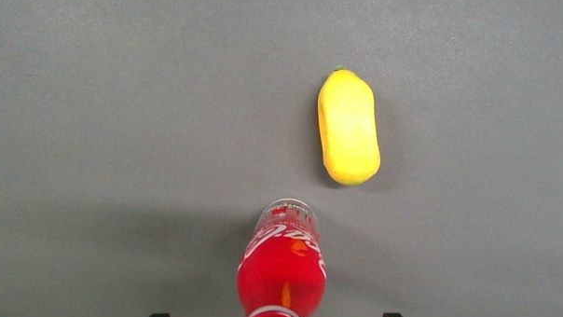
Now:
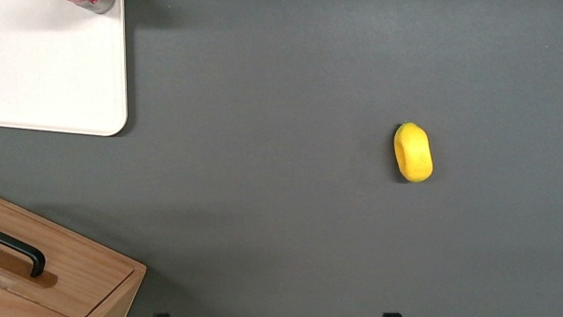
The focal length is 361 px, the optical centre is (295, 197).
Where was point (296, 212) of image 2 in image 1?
[137, 216]
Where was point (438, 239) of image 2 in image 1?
[386, 294]
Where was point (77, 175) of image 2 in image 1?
out of view
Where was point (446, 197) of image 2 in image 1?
[405, 221]
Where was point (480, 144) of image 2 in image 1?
[473, 134]
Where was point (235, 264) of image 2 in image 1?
[26, 296]
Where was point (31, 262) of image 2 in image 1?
out of view
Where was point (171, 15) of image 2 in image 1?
out of view
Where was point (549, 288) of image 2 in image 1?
out of view
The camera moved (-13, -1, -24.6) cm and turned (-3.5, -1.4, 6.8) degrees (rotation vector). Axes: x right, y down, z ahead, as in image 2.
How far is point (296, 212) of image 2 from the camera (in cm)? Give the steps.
Same point in image 1: (137, 216)
Lens distortion: small
Corrected for the turn = (137, 216) rotated by (3.5, 1.4, -6.8) degrees = (150, 212)
Shift in x = 150 - 296 = -146 px
Pixels from centre = 150 - 295 = -145 px
Depth = (focal length * move right - pixels from centre * move ahead) / shift = (361 * (-13) - (-145) * (-24.6)) / (-146) = (-4693 - 3567) / (-146) = -8260 / (-146) = 56.6 cm
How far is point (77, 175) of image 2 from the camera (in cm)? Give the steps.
Same point in image 1: out of view, so can't triangulate
Depth by eye: about 54.3 cm
